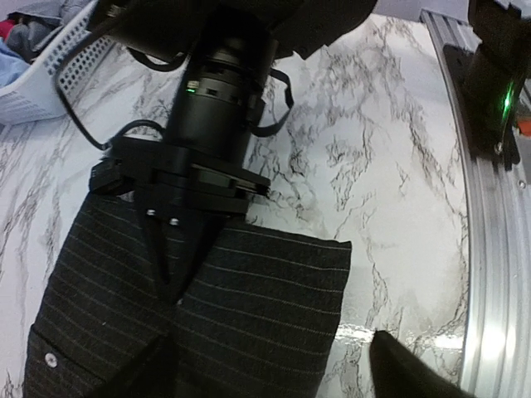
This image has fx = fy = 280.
If this photo were printed mirror-reversed across a two-page spread, which page would the white button seen at [51, 358] be on, left or right?
Right

If the gripper slid straight sideways into the white button seen at [51, 358], which side of the white button seen at [51, 358], as the camera sees it, would not take the hit, left or right?
Left

